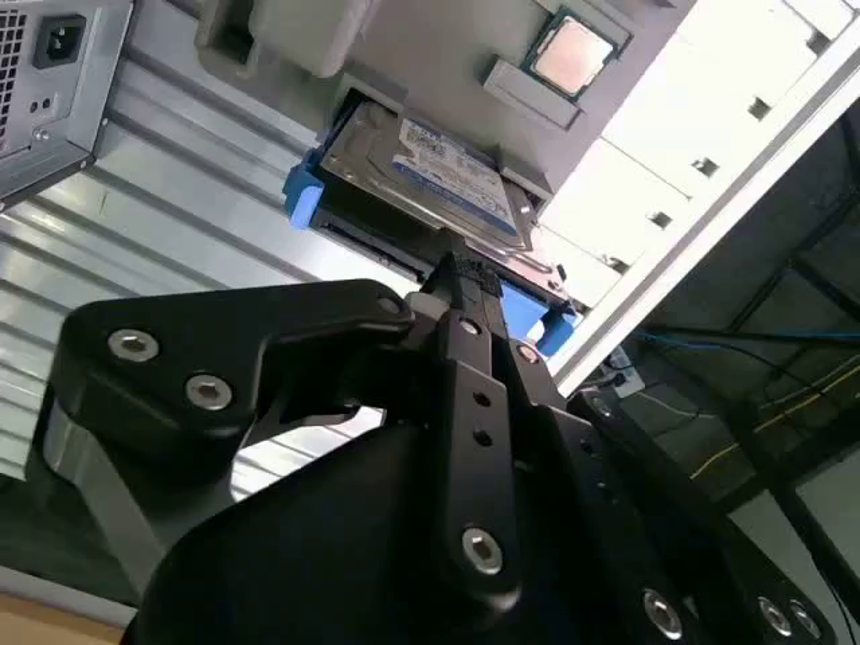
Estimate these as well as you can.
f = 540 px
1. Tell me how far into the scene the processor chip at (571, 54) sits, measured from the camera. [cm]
27.6 cm
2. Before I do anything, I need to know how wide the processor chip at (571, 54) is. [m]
0.034 m
